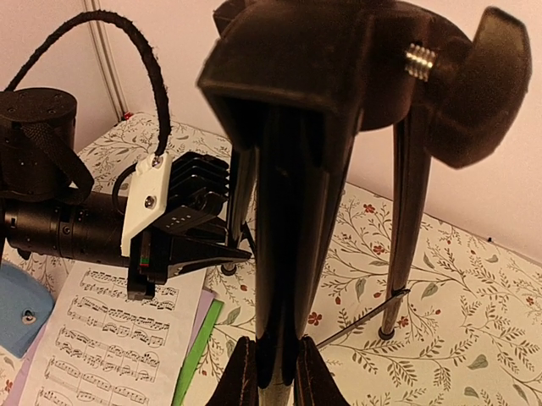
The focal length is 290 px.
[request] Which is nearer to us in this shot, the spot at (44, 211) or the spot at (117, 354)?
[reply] spot at (44, 211)
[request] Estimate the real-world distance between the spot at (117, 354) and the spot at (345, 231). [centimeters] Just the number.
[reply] 33.8
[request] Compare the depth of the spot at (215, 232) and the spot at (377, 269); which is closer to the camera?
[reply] spot at (215, 232)
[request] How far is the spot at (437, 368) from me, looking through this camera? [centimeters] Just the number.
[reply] 25.1
